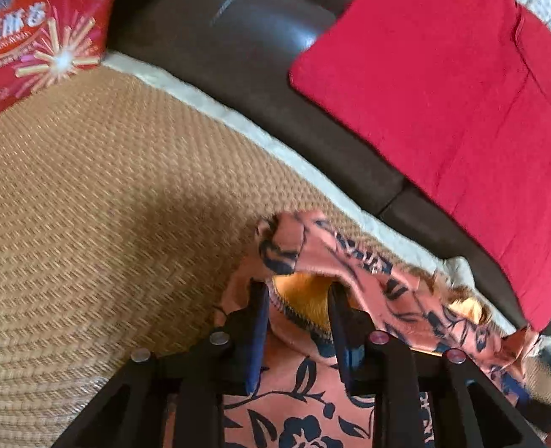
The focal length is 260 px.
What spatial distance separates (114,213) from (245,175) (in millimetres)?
146

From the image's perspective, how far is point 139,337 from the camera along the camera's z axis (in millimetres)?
158

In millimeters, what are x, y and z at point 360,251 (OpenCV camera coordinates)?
(80, 27, 237)

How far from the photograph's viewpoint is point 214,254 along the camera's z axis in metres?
0.222

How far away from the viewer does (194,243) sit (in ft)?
0.720

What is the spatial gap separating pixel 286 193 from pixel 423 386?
254mm

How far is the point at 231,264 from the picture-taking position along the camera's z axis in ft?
0.732

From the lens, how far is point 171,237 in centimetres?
21.2

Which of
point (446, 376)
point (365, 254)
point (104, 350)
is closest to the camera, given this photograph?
point (446, 376)

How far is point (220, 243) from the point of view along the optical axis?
0.230m

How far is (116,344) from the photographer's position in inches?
5.75

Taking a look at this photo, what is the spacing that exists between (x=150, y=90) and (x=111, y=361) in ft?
1.093

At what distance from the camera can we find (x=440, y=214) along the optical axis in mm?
389

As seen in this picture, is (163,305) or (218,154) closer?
(163,305)

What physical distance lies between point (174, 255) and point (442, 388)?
203 millimetres

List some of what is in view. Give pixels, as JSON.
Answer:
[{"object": "dark leather sofa", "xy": [234, 17]}, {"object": "red cushion", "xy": [445, 80]}, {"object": "red snack package", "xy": [23, 38]}, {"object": "small salmon-pink garment", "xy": [306, 431]}, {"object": "woven straw mat", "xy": [86, 228]}]

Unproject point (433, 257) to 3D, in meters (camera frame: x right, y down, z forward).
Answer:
(0.286, 0.062, 0.413)

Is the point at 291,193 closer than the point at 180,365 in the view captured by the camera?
No
